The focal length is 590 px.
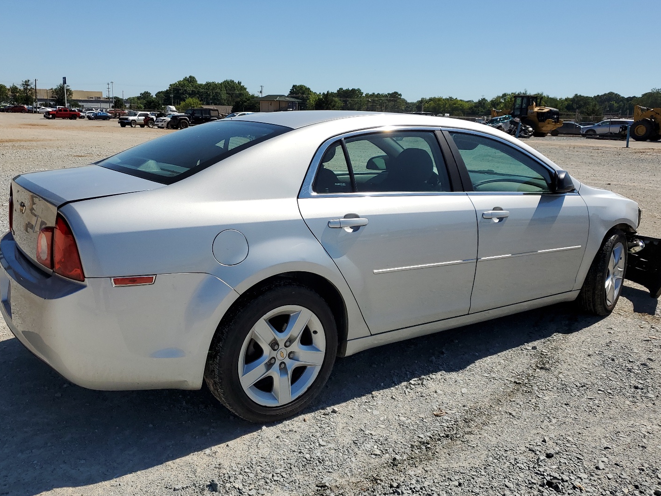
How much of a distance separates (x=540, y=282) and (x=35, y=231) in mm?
3263

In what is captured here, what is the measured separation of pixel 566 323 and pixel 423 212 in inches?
81.5

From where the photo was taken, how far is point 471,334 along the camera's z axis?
4.54m

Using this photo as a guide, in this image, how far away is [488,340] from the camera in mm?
4430

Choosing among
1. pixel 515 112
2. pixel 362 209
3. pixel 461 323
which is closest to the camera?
pixel 362 209

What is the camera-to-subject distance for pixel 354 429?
314 centimetres

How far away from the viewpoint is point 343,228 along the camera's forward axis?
3.15 m

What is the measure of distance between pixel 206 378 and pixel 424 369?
5.17 ft

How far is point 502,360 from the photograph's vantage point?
4.07 meters

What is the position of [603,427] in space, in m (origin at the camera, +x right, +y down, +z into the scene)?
(1.48, 0.97, 3.24)

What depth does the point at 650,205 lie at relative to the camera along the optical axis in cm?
1077

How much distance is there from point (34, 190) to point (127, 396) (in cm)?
126

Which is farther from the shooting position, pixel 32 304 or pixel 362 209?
pixel 362 209

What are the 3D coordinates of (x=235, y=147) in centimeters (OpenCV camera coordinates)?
(-52, -54, 320)

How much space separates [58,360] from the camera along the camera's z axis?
8.64ft

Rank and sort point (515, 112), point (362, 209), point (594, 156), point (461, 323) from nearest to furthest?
point (362, 209), point (461, 323), point (594, 156), point (515, 112)

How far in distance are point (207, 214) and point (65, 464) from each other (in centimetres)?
133

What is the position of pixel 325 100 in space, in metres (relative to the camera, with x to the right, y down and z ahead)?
(-0.52, -16.38, 65.83)

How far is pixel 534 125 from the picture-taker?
43.2 metres

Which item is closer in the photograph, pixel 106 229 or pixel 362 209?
pixel 106 229

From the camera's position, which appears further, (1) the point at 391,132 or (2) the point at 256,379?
(1) the point at 391,132

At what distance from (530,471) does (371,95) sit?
66.5m

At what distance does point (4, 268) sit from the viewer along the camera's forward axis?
9.89ft
